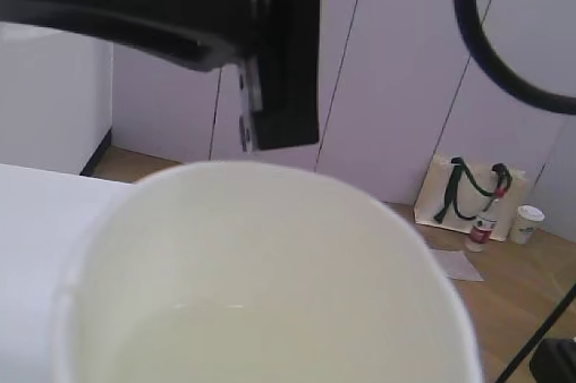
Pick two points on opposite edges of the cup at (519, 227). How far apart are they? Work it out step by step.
Real span ≈ 13.2 cm
Edge pixels: (511, 238), (535, 208)
Span in the image = √((535 - 511)² + (238 - 208)²) = 38 px
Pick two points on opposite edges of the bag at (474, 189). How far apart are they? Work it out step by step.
Real span ≈ 24.2 cm
Edge pixels: (465, 232), (479, 166)
Span in the image = √((479 - 465)² + (232 - 166)²) = 67 px
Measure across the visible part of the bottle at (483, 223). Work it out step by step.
Real span ≈ 23.9 cm
Edge pixels: (471, 250), (500, 189)
Span in the image = √((500 - 471)² + (250 - 189)²) = 68 px
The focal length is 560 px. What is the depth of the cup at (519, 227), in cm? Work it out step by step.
Distance from the camera = focal length × real span / span in the image = 560 × 13.2 / 38 = 194.5 cm
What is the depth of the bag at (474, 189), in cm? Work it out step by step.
Distance from the camera = focal length × real span / span in the image = 560 × 24.2 / 67 = 202.3 cm
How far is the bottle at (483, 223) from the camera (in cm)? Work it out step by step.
Distance from the camera = focal length × real span / span in the image = 560 × 23.9 / 68 = 196.8 cm
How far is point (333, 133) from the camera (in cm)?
199.8
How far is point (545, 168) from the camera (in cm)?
200.6
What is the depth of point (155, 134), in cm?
205.1
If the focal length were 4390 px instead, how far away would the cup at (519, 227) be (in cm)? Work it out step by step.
Distance from the camera = focal length × real span / span in the image = 4390 × 13.2 / 38 = 1524.9 cm
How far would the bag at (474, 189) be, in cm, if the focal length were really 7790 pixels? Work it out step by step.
Distance from the camera = focal length × real span / span in the image = 7790 × 24.2 / 67 = 2813.7 cm
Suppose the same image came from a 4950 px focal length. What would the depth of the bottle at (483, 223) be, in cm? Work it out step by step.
Distance from the camera = focal length × real span / span in the image = 4950 × 23.9 / 68 = 1739.8 cm
